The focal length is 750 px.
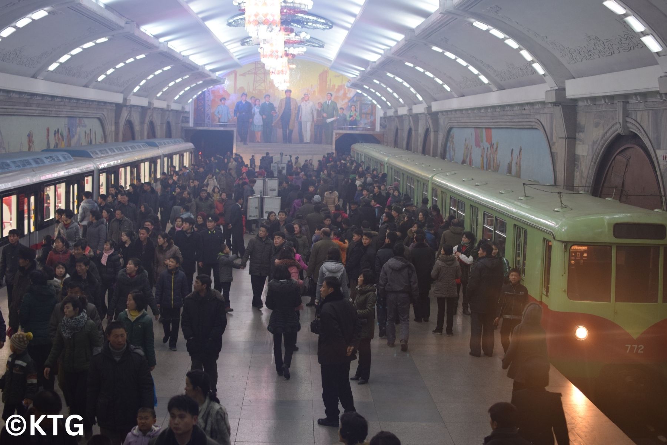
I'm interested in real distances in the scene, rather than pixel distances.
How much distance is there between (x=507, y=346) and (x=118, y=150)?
57.1 ft

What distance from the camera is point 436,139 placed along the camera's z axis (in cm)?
3256

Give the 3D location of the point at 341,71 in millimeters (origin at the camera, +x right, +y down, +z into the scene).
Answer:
(466, -9279, 46000)

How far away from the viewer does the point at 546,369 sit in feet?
20.2

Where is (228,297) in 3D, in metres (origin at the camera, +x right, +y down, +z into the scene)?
(-1.63, 1.16, 11.62)

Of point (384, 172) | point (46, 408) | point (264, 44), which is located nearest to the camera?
point (46, 408)

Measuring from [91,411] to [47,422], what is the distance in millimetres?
796

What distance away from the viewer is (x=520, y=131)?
66.4 feet

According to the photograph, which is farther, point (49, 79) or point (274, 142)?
point (274, 142)

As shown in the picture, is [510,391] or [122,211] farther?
[122,211]

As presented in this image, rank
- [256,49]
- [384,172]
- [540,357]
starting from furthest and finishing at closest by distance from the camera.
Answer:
[256,49] → [384,172] → [540,357]

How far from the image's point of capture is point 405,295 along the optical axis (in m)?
9.66

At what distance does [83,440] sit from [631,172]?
10098 millimetres

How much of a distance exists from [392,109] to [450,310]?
3605 cm

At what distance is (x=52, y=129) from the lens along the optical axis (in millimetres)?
24812

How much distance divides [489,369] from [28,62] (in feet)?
50.4

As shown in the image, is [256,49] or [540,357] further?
[256,49]

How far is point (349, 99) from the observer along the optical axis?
56688mm

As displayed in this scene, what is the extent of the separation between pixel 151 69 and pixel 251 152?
2158 cm

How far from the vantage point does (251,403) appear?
7.79 m

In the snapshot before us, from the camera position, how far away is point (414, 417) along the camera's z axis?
7547 mm

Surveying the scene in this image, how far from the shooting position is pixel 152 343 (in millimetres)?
6676

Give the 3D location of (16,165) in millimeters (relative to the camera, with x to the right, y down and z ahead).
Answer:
(-6079, -1091, 14391)
